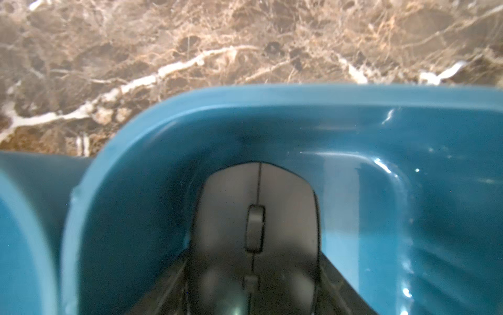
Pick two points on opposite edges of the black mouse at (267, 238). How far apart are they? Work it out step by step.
True size ≈ 5.7 cm
Edges: (191, 238), (319, 238)
Size in pixels = 319 − 191 = 128 px
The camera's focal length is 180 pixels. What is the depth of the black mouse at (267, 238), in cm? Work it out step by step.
Depth = focal length × true size ÷ size in pixels = 180 × 5.7 ÷ 128 = 8.0 cm
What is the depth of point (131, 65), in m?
0.119
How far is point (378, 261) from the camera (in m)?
0.108
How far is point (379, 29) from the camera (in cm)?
11.2
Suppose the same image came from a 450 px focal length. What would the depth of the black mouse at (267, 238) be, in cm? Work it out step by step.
Depth = focal length × true size ÷ size in pixels = 450 × 5.7 ÷ 128 = 20.0 cm
